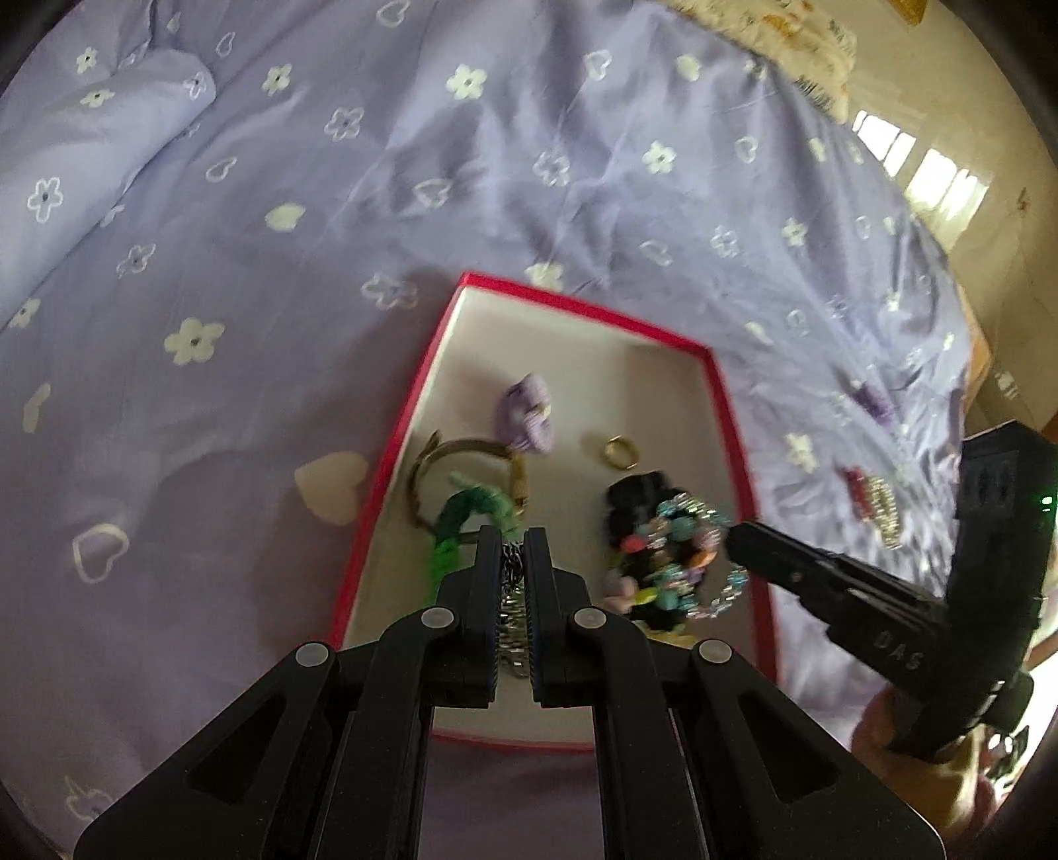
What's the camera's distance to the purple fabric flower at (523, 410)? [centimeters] 23.8
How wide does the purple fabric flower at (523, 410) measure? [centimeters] 3.2
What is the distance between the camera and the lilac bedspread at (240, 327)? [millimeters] 218
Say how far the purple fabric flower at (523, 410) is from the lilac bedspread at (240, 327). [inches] 7.6
